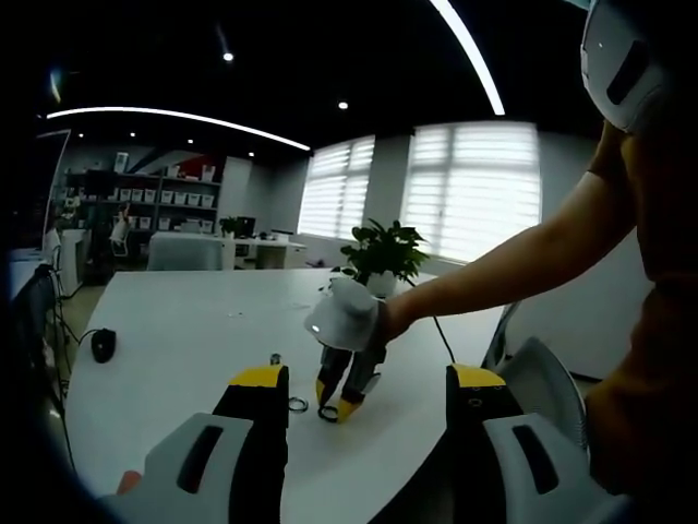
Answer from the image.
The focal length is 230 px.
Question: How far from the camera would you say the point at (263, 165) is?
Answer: approximately 514 cm

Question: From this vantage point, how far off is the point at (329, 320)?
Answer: approximately 24 cm

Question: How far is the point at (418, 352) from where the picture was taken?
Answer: approximately 56 cm

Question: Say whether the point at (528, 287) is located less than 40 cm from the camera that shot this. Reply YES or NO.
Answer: YES

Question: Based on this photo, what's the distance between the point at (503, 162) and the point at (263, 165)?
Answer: approximately 530 cm

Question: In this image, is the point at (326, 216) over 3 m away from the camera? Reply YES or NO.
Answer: YES

